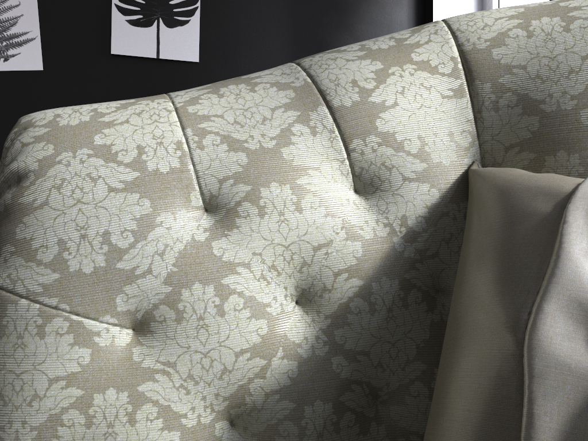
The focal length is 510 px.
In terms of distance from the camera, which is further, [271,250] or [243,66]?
[243,66]

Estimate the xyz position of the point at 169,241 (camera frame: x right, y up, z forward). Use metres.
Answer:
(-0.16, -0.01, 0.65)

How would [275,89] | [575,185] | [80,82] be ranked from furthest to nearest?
[80,82] → [275,89] → [575,185]

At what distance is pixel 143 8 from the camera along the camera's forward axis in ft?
7.85

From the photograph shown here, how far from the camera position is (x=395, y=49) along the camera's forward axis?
2.62 ft

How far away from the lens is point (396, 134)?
0.72m

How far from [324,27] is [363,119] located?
212cm

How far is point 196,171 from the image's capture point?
68 centimetres

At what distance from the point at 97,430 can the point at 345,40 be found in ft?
8.11

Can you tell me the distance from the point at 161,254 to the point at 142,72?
79.2 inches

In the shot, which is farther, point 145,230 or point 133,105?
point 133,105

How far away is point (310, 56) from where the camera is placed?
86 cm

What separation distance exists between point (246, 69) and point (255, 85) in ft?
6.07

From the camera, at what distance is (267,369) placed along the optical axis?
654 millimetres

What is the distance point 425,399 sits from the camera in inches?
27.3

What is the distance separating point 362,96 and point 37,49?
6.84ft

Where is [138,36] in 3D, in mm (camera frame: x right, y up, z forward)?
(-729, 911, 2388)

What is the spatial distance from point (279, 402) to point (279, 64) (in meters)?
2.21

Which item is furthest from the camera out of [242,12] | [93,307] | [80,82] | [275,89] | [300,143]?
[242,12]

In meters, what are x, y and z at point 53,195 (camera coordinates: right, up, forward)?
(-0.30, 0.04, 0.64)

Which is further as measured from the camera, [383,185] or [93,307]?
[383,185]

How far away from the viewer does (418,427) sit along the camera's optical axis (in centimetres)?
70

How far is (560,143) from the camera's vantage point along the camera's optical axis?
2.25ft
